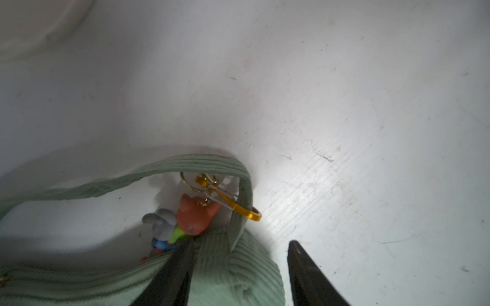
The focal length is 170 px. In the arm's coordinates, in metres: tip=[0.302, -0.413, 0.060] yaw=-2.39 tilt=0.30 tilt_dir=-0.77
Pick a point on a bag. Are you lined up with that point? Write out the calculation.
Bag: pixel (224, 267)
Where the gripper would land: (242, 205)
Offset right in the image ≈ -0.011 m
Offset up in the image ≈ -0.019 m
Image right, in the arm's axes = (cos(yaw), sin(yaw)) = (cos(-2.39), sin(-2.39)) = (-0.731, -0.683)
Image up, in the arm's axes = (-sin(yaw), cos(yaw)) = (0.683, -0.731)
Move = offset right × image right + offset up × image up = -0.011 × (-0.731, -0.683) + (-0.019) × (0.683, -0.731) = (-0.005, 0.021) m
Target = tip + move = (0.302, -0.413) + (-0.005, 0.021) = (0.297, -0.392) m
Distance to move = √((-0.005)² + 0.021²) = 0.022 m
Lined up (within 0.02 m)? 0.022 ≥ 0.02, so no
